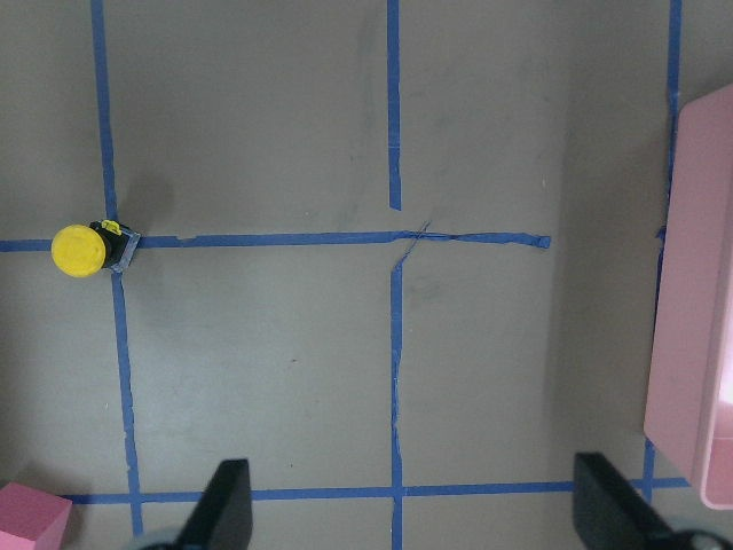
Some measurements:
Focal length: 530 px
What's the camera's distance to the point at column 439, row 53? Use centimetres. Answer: 44
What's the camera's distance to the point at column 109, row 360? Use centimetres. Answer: 47
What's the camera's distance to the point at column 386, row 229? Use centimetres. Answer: 46
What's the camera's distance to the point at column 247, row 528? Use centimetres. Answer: 14
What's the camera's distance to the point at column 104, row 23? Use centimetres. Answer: 43
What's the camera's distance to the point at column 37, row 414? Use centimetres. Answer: 48
